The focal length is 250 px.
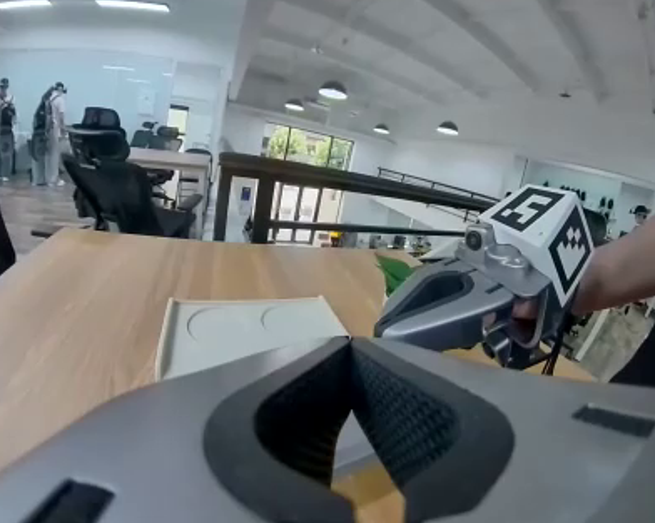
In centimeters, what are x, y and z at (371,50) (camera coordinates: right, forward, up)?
(81.2, 383.9, 409.8)

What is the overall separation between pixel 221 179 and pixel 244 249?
280mm

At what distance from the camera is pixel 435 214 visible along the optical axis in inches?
233.46

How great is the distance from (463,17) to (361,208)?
15.805ft

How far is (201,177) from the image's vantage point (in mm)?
2310

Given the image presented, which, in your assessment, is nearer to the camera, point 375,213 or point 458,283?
point 458,283

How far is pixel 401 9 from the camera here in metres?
2.589

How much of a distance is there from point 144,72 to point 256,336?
5700mm

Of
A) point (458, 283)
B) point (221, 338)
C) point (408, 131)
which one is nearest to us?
point (458, 283)

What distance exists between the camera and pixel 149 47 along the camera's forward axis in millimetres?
3144

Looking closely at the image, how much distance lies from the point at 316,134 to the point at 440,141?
10.985 feet

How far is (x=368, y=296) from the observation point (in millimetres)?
650

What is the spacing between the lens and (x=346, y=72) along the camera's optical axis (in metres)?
4.750

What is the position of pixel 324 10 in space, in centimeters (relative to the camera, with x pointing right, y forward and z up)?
(-13.3, 286.4, 398.4)

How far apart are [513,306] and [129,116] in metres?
5.693

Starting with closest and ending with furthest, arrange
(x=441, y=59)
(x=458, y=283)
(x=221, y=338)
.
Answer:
1. (x=458, y=283)
2. (x=221, y=338)
3. (x=441, y=59)

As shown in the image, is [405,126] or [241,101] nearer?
[241,101]

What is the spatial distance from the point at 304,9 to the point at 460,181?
17.551 ft

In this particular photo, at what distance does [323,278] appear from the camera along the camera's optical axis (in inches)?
27.33

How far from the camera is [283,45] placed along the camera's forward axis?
3975mm

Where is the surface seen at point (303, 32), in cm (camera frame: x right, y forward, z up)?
(-55.3, 355.5, 422.6)

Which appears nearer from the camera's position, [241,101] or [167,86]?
[167,86]

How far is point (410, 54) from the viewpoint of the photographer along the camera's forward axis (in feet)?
11.731
